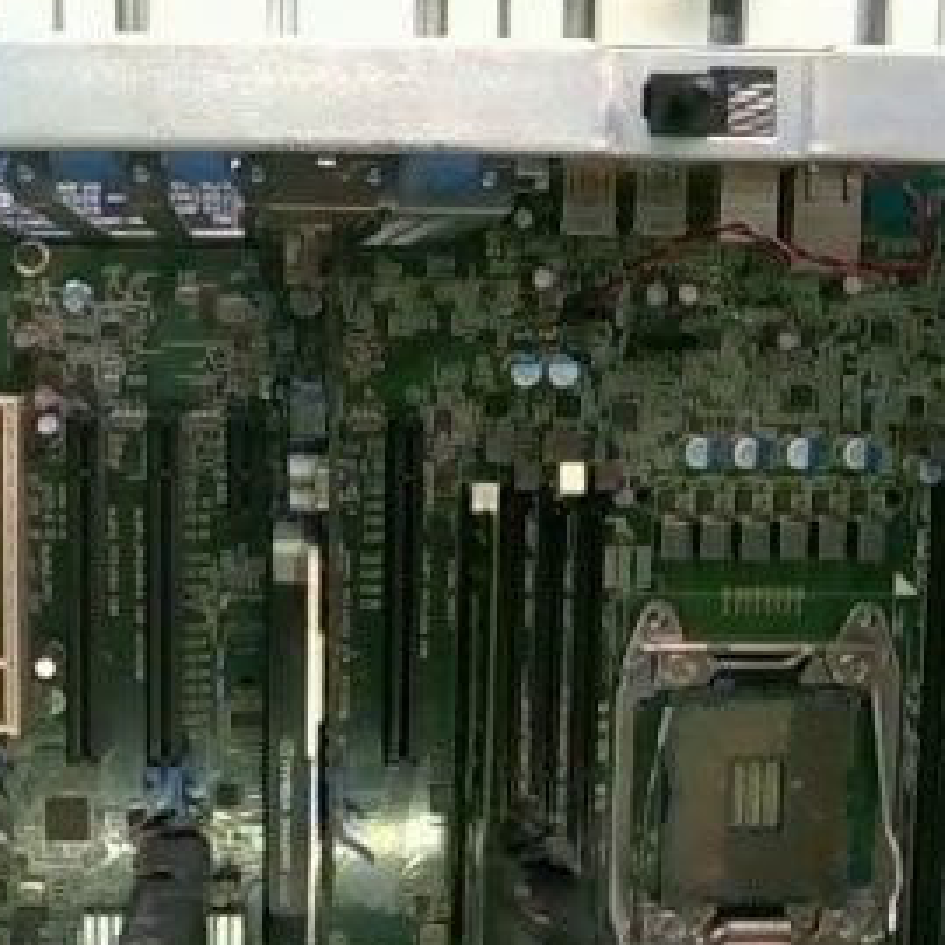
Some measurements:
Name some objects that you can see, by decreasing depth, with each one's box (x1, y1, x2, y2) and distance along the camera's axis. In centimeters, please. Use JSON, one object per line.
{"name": "blue plastic clip", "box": [147, 760, 196, 819], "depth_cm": 36.1}
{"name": "blue plastic clip", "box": [399, 154, 486, 196], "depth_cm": 24.1}
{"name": "blue plastic clip", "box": [49, 150, 126, 189], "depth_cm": 23.5}
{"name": "blue plastic clip", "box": [161, 150, 234, 186], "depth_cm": 23.2}

